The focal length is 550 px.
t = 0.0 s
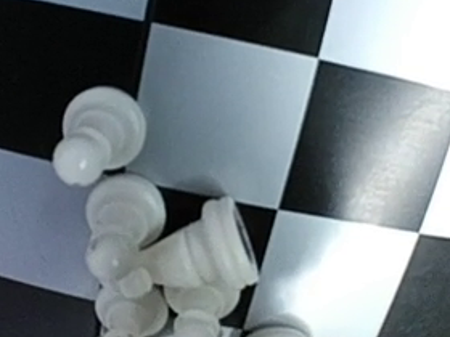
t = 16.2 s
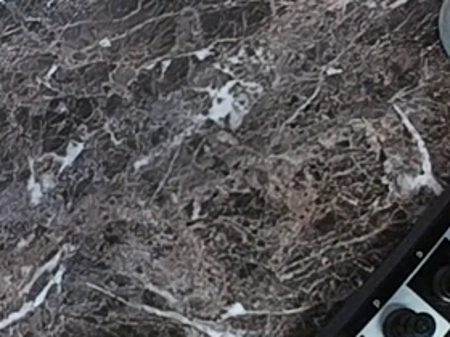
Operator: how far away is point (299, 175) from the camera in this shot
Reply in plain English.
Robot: The range from the camera to point (299, 175) is 29.2 centimetres.
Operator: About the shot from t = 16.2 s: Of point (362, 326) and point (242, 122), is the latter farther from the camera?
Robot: Yes
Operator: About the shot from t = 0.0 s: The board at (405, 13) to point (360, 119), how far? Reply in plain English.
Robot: As the crow flies, the board at (405, 13) to point (360, 119) is 2.2 centimetres.
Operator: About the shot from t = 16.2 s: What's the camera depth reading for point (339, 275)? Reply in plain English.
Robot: The range from the camera to point (339, 275) is 27.5 centimetres.
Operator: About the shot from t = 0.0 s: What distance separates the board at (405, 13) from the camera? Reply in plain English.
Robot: The distance from the camera to the board at (405, 13) is 9.7 centimetres.
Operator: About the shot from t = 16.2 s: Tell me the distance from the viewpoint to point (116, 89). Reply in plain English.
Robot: The range from the camera to point (116, 89) is 31.5 centimetres.
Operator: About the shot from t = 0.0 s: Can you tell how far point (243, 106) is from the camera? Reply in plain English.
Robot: Seen from the camera, point (243, 106) lies at a depth of 10.4 centimetres.
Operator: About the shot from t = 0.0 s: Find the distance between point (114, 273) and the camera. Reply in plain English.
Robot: Point (114, 273) has a depth from the camera of 9.2 centimetres.
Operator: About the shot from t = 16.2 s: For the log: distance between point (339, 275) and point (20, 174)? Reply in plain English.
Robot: Measured in 3D, the distance from point (339, 275) to point (20, 174) is 18.5 centimetres.
